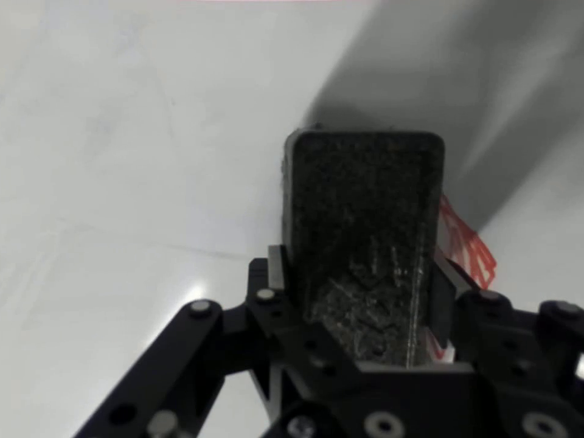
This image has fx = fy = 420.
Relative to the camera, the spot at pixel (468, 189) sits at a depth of 7 inches.
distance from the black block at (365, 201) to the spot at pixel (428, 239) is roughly 1 inch
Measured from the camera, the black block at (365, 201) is 6 inches away.
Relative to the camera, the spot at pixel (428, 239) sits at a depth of 6 inches.
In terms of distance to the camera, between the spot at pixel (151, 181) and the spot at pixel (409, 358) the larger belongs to the spot at pixel (151, 181).
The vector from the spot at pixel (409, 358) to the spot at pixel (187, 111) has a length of 5 inches.
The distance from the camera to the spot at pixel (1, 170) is 7 inches.
